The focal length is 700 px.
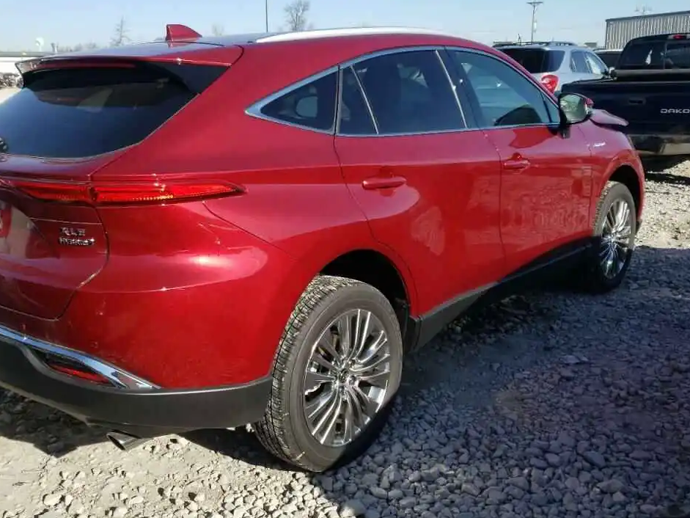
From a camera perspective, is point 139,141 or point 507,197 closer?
point 139,141

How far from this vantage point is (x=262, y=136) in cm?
263

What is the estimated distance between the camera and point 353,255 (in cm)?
301

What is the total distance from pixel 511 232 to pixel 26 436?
270 centimetres

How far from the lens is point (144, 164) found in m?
2.29

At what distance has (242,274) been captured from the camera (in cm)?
243

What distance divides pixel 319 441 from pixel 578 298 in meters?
2.84

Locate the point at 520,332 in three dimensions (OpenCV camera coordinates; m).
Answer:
(1.10, 0.46, 4.52)

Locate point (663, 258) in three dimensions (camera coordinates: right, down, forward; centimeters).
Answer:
(265, -1, 600)

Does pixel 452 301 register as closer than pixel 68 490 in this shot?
No

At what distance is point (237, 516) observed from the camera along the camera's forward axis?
9.06 feet

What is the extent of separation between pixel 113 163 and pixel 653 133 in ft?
26.0

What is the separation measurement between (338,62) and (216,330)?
1347 mm

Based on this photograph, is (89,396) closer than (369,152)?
Yes

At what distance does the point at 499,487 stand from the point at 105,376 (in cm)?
166

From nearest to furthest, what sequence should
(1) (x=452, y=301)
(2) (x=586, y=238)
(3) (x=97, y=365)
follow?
(3) (x=97, y=365) < (1) (x=452, y=301) < (2) (x=586, y=238)

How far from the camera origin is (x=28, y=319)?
2.46 metres

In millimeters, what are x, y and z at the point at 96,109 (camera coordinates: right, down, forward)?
(-944, -567, 2611)

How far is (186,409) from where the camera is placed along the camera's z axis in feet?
8.08

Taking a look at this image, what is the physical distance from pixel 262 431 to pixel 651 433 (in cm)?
184

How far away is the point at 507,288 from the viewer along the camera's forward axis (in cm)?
403

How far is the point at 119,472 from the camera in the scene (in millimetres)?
3017

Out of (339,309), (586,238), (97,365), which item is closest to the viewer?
(97,365)
